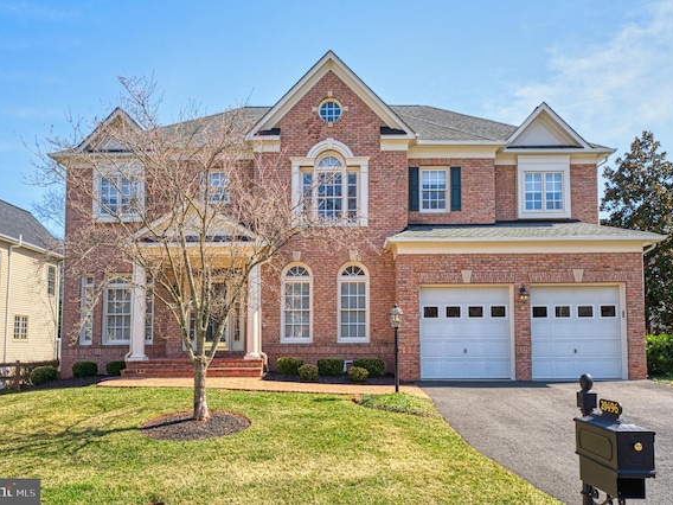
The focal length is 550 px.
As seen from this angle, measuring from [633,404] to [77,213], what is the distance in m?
16.1

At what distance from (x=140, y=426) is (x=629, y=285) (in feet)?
43.5

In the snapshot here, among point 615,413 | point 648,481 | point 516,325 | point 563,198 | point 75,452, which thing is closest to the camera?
point 615,413

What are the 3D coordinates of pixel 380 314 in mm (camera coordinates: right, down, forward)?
(1359, 1901, 16856)

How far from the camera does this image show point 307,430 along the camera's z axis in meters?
9.33

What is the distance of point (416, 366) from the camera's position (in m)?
15.3

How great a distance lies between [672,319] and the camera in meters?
26.8

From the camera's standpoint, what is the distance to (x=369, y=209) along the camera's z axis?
17.2 m

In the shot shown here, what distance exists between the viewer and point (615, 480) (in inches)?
132

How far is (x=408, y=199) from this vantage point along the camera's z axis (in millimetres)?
17651

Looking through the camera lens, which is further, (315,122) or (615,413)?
(315,122)

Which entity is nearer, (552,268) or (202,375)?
(202,375)

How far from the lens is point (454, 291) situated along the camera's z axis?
15875 millimetres

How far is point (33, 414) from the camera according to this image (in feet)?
35.8

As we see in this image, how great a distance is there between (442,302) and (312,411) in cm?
650

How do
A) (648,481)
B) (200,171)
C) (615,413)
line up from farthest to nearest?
(200,171)
(648,481)
(615,413)

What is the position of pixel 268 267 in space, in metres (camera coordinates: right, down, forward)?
(-2.10, 0.46, 16.97)

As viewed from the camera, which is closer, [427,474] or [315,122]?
[427,474]

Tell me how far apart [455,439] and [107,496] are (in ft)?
17.5

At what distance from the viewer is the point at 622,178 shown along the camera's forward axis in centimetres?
2806

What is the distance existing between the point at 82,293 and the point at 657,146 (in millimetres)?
27100

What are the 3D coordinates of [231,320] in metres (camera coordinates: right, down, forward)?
(-3.30, 2.15, 17.38)

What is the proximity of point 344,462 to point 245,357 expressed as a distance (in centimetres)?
835
